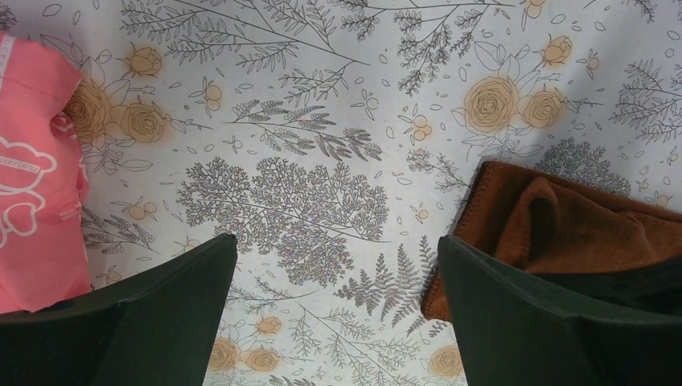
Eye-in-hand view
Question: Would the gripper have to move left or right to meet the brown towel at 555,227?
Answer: With the gripper as reference, the brown towel at 555,227 sits to the right.

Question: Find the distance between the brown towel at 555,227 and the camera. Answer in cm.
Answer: The brown towel at 555,227 appears at a camera distance of 26.6 cm.

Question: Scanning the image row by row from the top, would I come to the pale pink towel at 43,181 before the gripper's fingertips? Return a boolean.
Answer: True.

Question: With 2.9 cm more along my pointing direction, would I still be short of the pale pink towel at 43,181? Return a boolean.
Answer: true

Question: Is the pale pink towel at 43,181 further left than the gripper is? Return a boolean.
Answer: true

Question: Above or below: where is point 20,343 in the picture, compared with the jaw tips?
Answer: Point 20,343 appears below the jaw tips in the picture.

